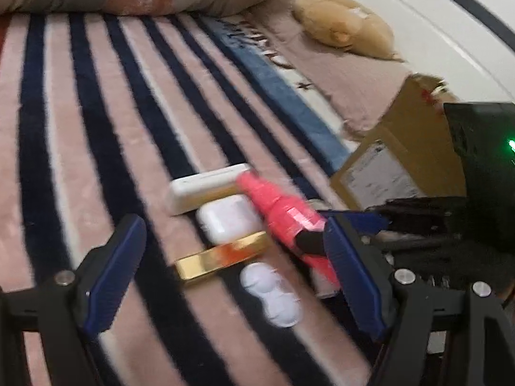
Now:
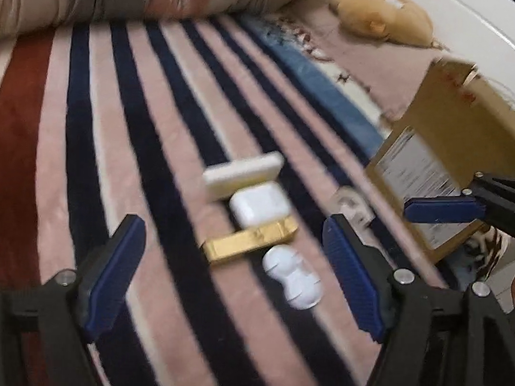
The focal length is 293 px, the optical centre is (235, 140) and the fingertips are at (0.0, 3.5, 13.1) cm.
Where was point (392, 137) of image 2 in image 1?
[361, 149]
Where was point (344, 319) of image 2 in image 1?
[322, 333]
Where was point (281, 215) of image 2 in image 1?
[253, 229]
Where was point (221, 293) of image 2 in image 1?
[196, 314]
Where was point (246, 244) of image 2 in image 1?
[220, 261]
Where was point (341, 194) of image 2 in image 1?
[311, 207]
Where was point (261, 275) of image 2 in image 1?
[237, 293]
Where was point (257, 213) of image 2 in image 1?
[228, 227]
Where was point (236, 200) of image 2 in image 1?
[204, 213]
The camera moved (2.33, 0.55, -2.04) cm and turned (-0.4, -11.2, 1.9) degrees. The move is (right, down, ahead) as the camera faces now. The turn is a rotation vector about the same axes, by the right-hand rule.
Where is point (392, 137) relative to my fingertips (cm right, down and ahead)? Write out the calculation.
Same point in image 1: (361, 149)
Lens distortion: too large to triangulate
Depth: about 30.0 cm
Right of the camera: about 17.9 cm
Down from the camera: about -0.3 cm
Offset = (right, down, depth) - fingertips = (17.9, -0.3, 30.0) - (0.0, 3.5, 13.1) = (17.9, -3.8, 16.9) cm
Between the fingers? no
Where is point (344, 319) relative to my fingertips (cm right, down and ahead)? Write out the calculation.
Same point in image 1: (322, 333)
Lens distortion: large, but it mostly cancels out here
Without the rotation = (322, 333) rotated by (0.4, 11.2, -1.9) degrees = (396, 342)
Disparity in x = 396 - 344 = 52 px
Pixels from centre = 396 - 235 = 161 px
Depth = (focal length * move right - pixels from centre * move ahead) / disparity = (293 * 2.33 - 161 * (-2.04)) / 52 = (682.69 - (-328.44)) / 52 = 1011.13 / 52 = 19.4 cm
Right of the camera: about 8.9 cm
Down from the camera: about 14.6 cm
Offset = (right, down, depth) - fingertips = (8.9, 14.6, 19.4) - (0.0, 3.5, 13.1) = (8.9, 11.1, 6.3) cm
Between the fingers? no
